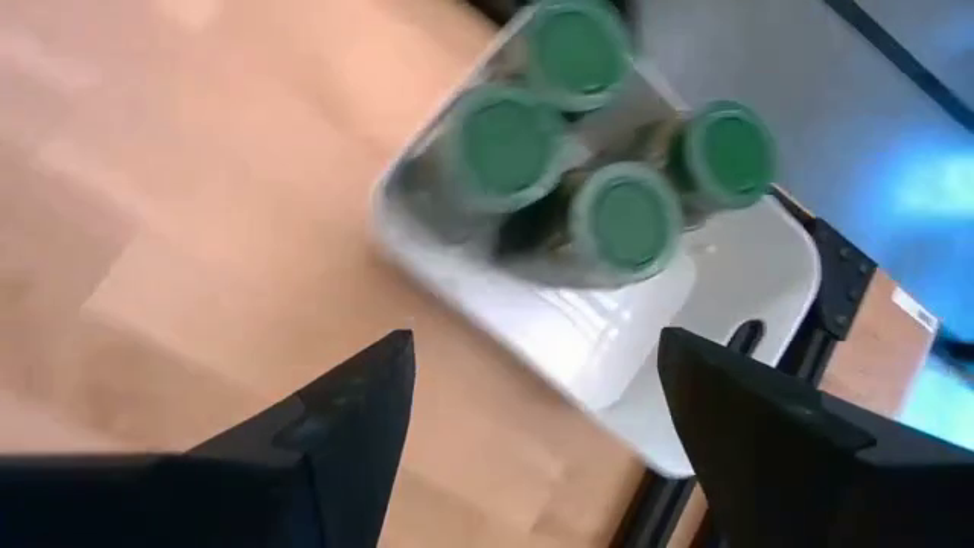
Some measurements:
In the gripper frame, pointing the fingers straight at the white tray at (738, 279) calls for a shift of 5.4 in right and 1.9 in down.
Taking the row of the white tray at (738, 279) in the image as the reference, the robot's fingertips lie below it.
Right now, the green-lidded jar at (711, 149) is 5.3 in from the gripper tips.
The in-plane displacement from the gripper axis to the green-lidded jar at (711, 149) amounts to 3.1 in right and 1.3 in up.
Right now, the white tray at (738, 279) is 8.7 in from the gripper tips.
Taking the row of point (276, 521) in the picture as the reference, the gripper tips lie above it.
